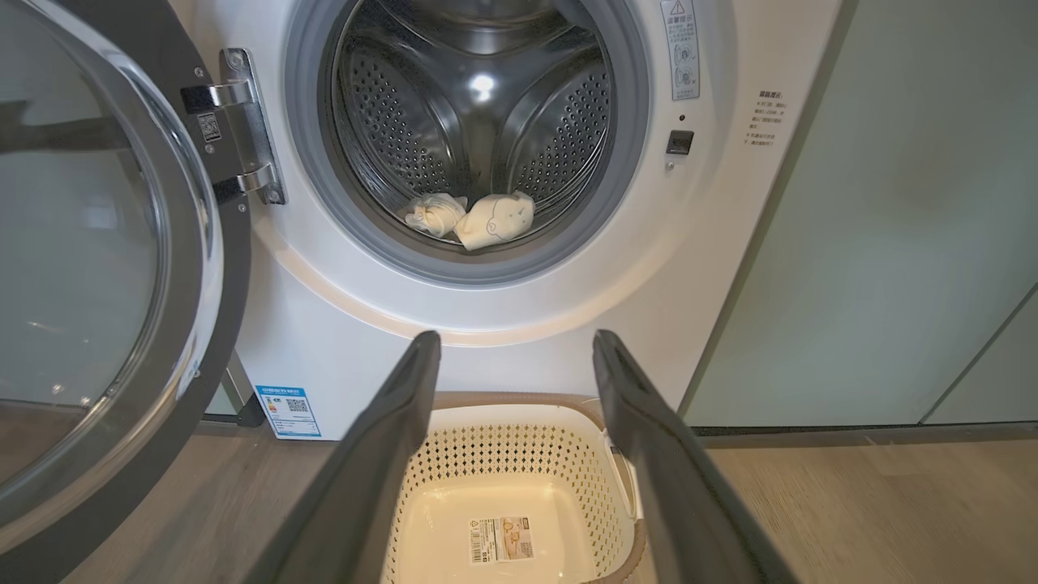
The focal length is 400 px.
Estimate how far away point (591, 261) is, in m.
0.447
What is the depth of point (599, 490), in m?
0.501
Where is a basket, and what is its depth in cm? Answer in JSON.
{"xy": [516, 508], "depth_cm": 55.8}
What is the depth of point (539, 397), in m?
0.535
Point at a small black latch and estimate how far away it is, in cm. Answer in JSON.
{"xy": [679, 144], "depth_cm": 37.3}
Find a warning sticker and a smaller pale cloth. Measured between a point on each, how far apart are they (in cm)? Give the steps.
Warning sticker: at (499, 536), depth ≈ 52.3 cm
Smaller pale cloth: at (499, 220), depth ≈ 49.1 cm
Offset across the image ≈ 41.5 cm
Depth offset = 52.3 - 49.1 = 3.2 cm
Straight-line distance = √(offset across the image² + depth offset²) = √(41.5² + 3.2²) = 41.6 cm
